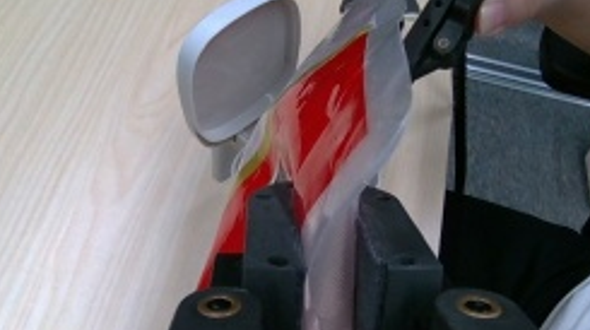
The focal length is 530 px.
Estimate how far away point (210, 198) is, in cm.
39.9
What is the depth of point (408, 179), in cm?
42.0
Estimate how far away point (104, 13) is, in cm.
48.3
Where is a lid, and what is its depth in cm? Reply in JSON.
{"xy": [239, 49], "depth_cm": 25.8}
